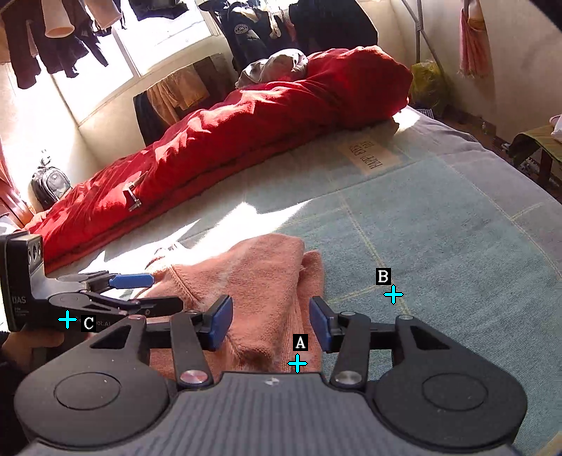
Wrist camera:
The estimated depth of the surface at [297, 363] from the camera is 18.2 cm.
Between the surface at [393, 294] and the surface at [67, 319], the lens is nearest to the surface at [67, 319].
